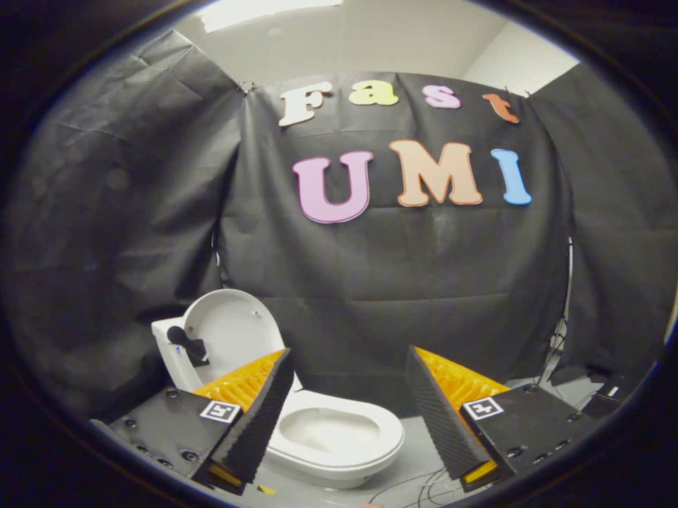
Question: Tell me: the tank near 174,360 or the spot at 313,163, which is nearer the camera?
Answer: the tank near 174,360

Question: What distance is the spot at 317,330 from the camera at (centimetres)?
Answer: It's about 84.9 cm away.

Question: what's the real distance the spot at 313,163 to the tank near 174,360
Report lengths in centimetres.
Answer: They're about 88.9 cm apart.

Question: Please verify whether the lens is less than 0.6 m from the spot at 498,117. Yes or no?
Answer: no

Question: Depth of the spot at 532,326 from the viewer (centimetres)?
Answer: Its depth is about 71.8 cm.

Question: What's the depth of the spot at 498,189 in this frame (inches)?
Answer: Around 29.7 in.

